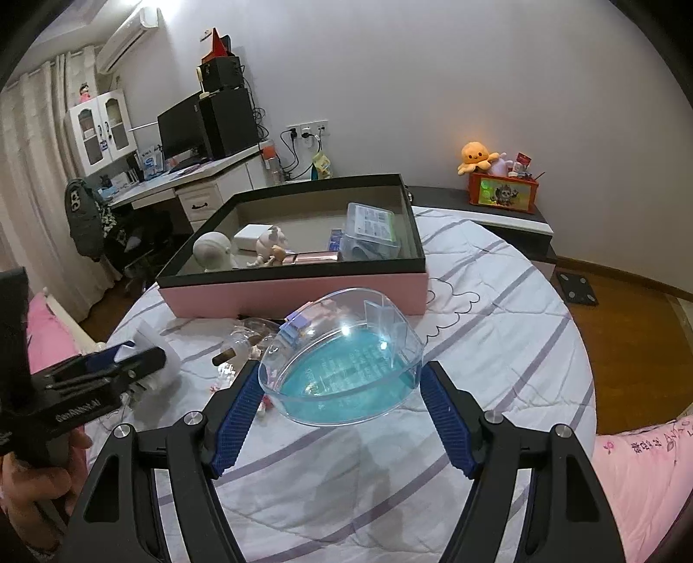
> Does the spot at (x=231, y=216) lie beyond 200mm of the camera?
Yes
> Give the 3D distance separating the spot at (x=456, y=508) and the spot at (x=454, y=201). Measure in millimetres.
1251mm
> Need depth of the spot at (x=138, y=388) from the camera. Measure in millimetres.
163mm
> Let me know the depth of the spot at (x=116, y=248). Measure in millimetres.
1350mm
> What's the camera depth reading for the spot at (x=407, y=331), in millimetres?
139mm
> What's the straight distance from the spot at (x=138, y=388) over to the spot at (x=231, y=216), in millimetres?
324mm
